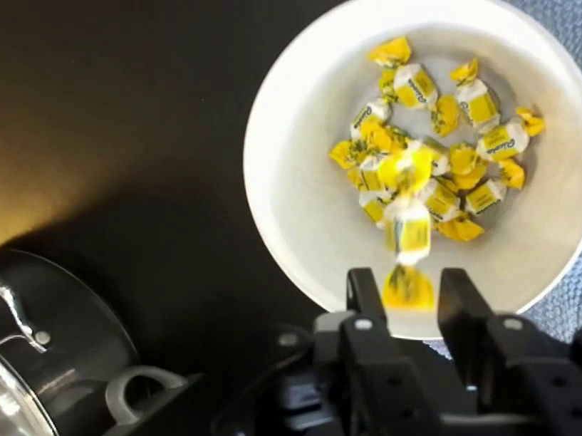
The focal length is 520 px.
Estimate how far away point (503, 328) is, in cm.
12.8
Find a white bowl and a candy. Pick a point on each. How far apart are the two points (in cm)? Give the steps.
White bowl: at (321, 236), depth ≈ 29.2 cm
Candy: at (473, 93), depth ≈ 25.7 cm
Offset across the image ≈ 10.1 cm
Depth offset = 29.2 - 25.7 = 3.5 cm
Straight-line distance = √(offset across the image² + depth offset²) = √(10.1² + 3.5²) = 10.7 cm
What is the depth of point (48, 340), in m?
0.39
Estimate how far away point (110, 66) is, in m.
0.36
